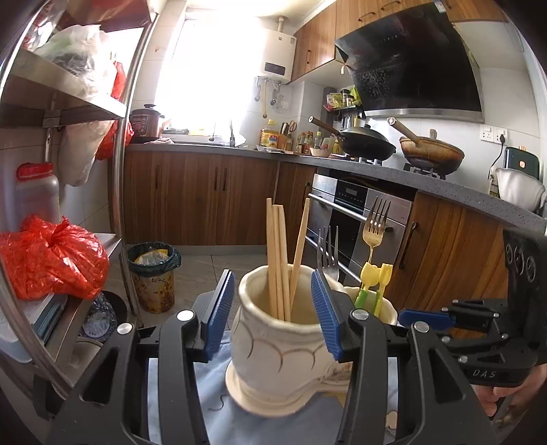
(1) If you measured straight from point (404, 255) to point (220, 271) with a ruler, what would you get? No need to be exact.
Solution: My estimate is 1.1 metres.
(2) Point (334, 111) — depth? No need to be exact.
Solution: Its depth is about 1.5 metres.
(3) For this image, determine the depth of point (155, 316). No need to be exact.
Solution: Looks like 0.8 metres.
(4) Point (159, 206) — depth? No need to be exact.
Solution: About 1.3 metres.
(5) Is point (325, 366) in front of point (220, 271), as seen from the camera?
Solution: yes
(6) Quick one: point (404, 255) or point (257, 122), which is farther out from the camera?
Solution: The farther one is point (257, 122).
(7) How far is point (159, 206) from point (155, 316)? No need to be exact.
Solution: Estimated: 0.7 metres.
